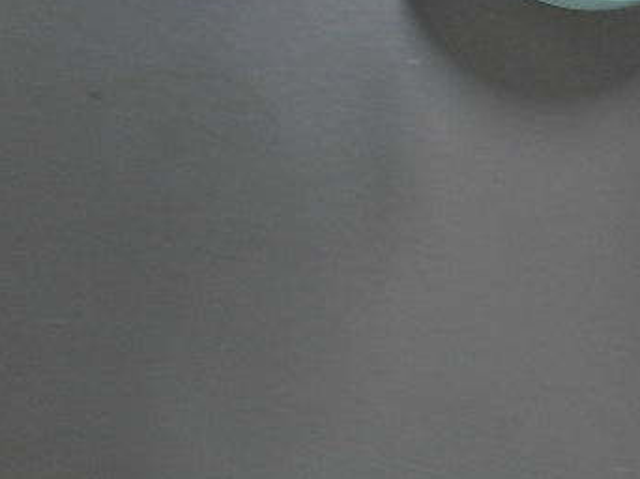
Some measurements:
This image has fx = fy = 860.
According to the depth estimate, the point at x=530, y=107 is 383 mm from the camera.
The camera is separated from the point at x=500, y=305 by 371 mm.
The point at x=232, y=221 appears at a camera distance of 368 mm.
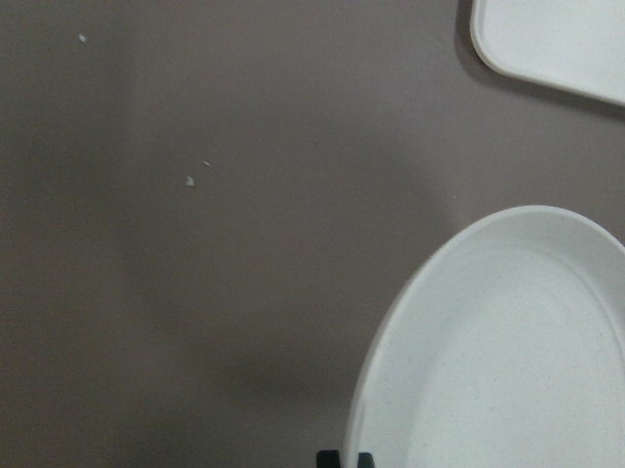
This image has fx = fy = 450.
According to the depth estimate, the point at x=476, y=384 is 184 mm from the camera.
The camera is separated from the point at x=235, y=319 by 290 mm.
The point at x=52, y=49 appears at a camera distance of 265 mm.
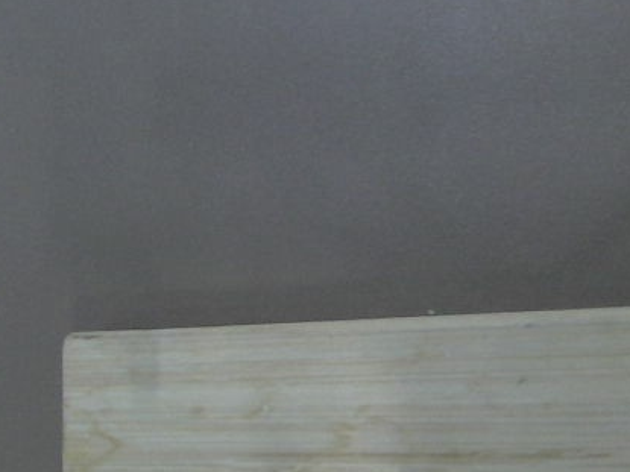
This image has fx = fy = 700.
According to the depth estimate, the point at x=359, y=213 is 233 mm from the camera.
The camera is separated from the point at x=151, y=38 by 255 mm.
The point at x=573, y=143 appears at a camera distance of 226 mm.
